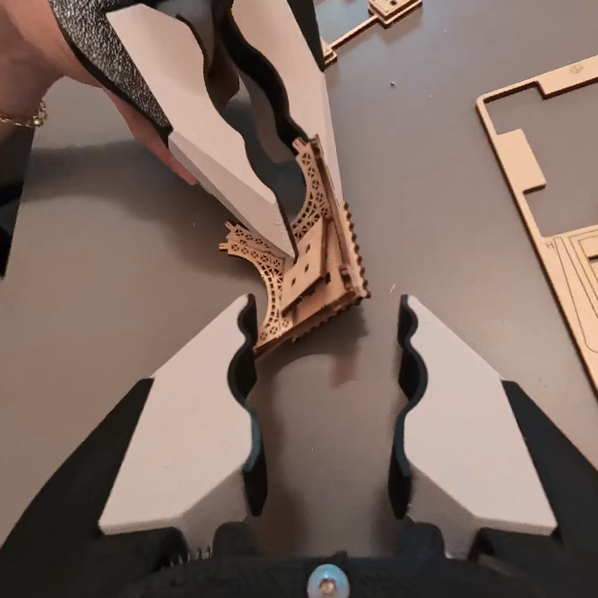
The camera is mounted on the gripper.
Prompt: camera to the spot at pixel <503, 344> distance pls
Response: about 0.138 metres

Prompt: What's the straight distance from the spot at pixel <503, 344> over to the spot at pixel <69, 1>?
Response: about 0.193 metres

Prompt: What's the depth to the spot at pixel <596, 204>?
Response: about 0.147 metres

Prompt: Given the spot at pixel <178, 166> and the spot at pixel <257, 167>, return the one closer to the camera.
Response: the spot at pixel <178, 166>

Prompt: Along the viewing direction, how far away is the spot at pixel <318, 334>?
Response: about 0.168 metres

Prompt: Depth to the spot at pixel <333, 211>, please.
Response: about 0.144 metres

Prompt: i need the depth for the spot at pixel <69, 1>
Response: about 0.139 metres

